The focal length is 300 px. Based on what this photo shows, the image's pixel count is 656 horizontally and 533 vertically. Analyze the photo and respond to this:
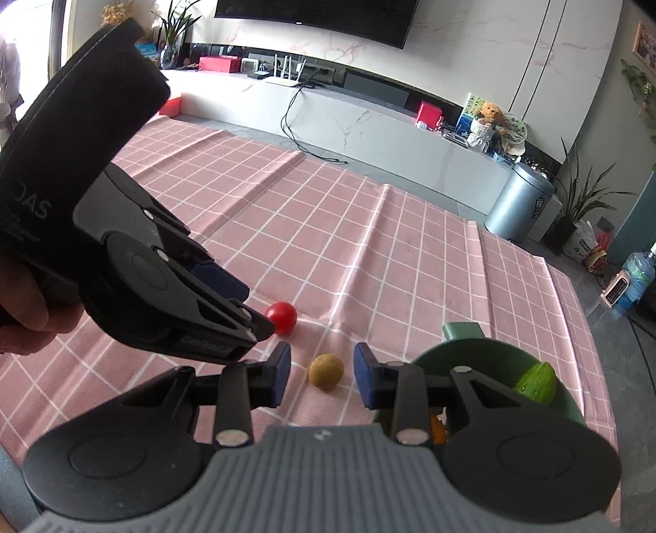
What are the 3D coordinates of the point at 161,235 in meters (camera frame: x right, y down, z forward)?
(-0.093, -0.024, 0.158)

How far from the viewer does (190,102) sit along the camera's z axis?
1647 mm

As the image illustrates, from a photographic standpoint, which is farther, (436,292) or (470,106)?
(470,106)

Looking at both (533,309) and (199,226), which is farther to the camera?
(533,309)

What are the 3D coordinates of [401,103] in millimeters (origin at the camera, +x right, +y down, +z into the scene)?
(474, -1046, 1605)

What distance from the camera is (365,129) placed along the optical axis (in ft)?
4.969

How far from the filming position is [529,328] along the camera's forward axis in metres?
0.343

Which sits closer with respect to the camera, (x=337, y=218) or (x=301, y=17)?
(x=337, y=218)

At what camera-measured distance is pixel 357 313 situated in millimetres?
294

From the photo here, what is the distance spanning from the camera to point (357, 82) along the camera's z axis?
5.225 ft

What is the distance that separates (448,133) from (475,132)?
163 mm

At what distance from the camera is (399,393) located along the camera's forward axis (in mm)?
77

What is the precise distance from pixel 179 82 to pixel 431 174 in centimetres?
171.0

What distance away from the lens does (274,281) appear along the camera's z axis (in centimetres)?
30.0

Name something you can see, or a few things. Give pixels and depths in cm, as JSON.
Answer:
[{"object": "small fruit", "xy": [326, 370], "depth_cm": 22.2}]

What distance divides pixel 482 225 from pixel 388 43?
44.30 inches

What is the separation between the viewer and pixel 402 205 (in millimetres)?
482

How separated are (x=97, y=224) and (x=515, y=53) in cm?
199.5
